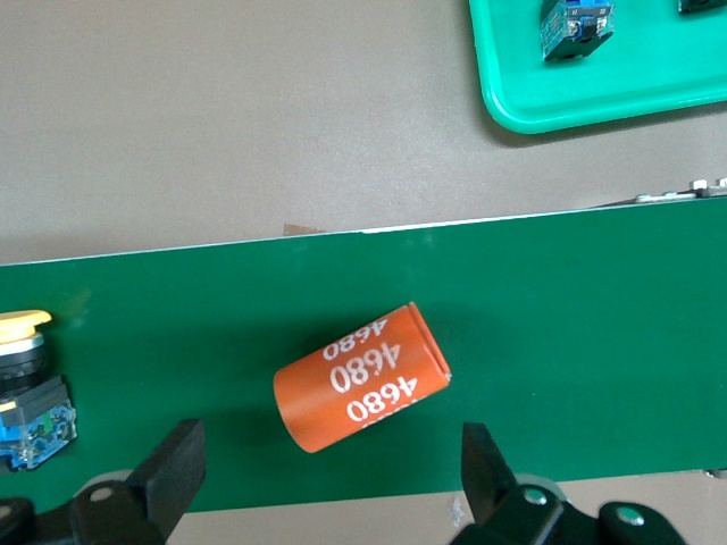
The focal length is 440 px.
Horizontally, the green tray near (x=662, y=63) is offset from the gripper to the right.
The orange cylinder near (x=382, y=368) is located 3.4 cm from the end effector's fingertips.
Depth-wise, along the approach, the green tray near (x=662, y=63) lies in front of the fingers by 15.0 cm.
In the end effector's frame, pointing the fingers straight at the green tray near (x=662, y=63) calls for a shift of 21.2 cm to the right and 18.6 cm up.
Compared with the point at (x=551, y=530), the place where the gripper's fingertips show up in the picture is higher.
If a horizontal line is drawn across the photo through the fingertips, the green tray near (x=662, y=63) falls above it.
